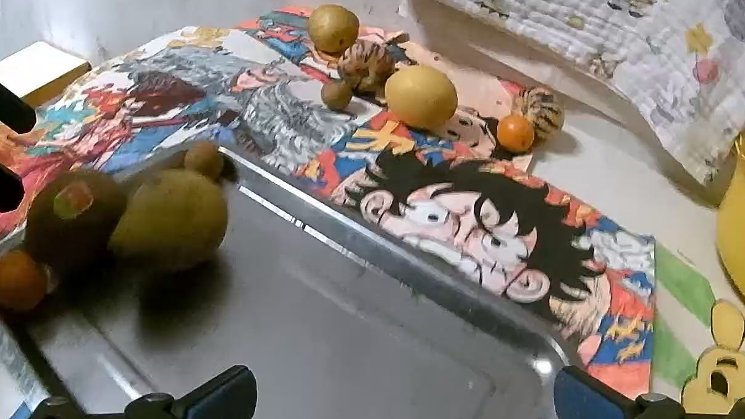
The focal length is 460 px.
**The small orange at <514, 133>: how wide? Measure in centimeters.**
3.5

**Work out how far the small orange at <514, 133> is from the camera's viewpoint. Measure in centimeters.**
39.0

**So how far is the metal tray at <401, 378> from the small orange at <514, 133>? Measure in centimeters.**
25.9

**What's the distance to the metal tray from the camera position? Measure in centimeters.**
22.1

